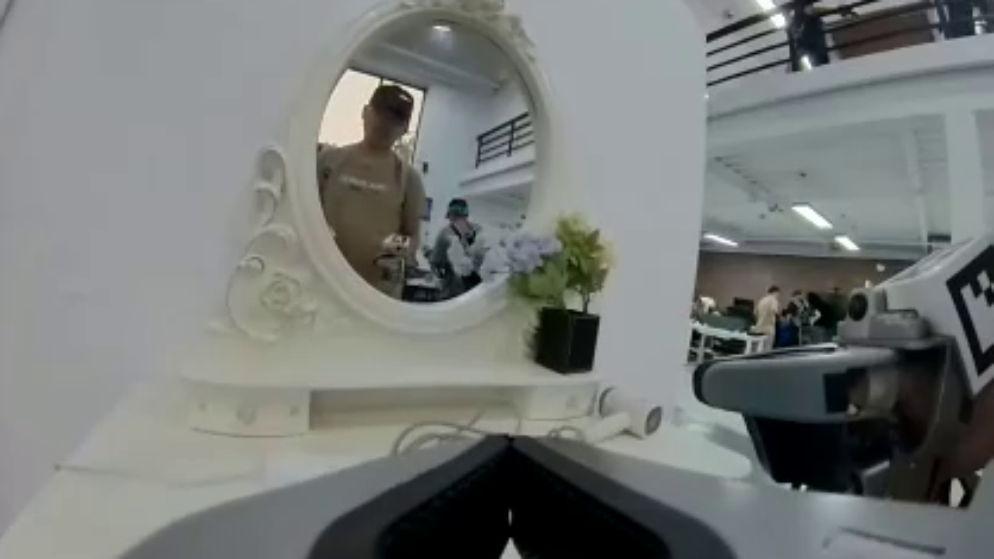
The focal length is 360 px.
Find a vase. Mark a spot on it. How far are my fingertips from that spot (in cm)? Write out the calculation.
Where the fingertips would meet: at (535, 425), depth ≈ 11.0 cm
Vase: at (564, 334), depth ≈ 71.0 cm
Forward = object depth - fingertip depth = 71.0 - 11.0 = 60.0 cm
Right of the fingertips ≈ 10.2 cm
Down from the fingertips ≈ 9.5 cm
Total distance = sqrt(forward^2 + right^2 + down^2) = sqrt(60.0^2 + 10.2^2 + 9.5^2) = 61.6 cm
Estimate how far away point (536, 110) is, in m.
0.787
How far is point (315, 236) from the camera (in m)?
0.550
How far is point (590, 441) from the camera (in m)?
0.580
